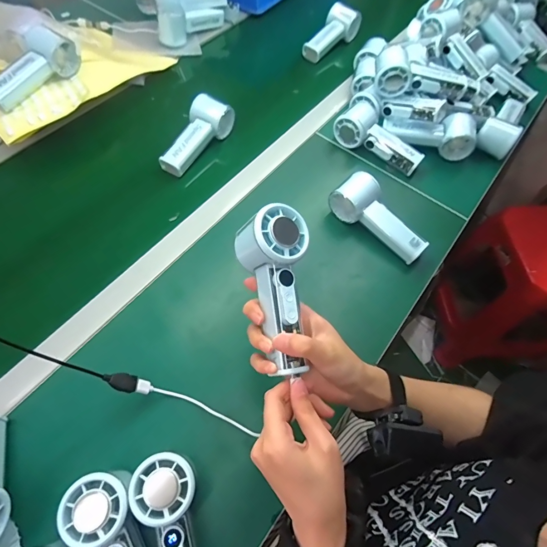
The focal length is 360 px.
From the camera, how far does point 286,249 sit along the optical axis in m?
0.32

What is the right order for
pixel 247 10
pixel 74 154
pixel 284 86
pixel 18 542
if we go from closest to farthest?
pixel 18 542, pixel 74 154, pixel 247 10, pixel 284 86

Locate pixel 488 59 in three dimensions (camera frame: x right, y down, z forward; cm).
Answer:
(41.3, -41.3, 68.8)

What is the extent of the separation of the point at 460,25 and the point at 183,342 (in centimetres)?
76.8

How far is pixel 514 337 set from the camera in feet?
3.48

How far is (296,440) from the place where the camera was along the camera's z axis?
0.28m

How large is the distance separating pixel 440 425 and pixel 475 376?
0.96 meters

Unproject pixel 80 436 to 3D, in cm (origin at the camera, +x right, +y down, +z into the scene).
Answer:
(-21.9, 18.5, 40.6)

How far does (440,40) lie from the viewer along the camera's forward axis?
645mm

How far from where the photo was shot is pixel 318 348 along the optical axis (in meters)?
0.30

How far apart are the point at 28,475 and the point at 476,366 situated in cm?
124.9

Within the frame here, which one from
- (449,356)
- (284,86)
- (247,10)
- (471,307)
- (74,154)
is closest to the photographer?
(74,154)

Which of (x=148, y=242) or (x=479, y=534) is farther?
(x=148, y=242)

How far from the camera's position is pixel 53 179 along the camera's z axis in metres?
0.74

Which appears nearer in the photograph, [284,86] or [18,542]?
[18,542]

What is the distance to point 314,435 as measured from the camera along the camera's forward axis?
11.17 inches

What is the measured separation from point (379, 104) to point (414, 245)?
0.906 feet

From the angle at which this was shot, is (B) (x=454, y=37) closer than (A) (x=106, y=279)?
Yes

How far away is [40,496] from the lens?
363 mm

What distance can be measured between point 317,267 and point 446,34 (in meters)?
0.52

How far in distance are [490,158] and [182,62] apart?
663 millimetres

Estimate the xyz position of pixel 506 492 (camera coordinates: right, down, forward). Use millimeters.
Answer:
(177, 166, 270)

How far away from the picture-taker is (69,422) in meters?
0.41
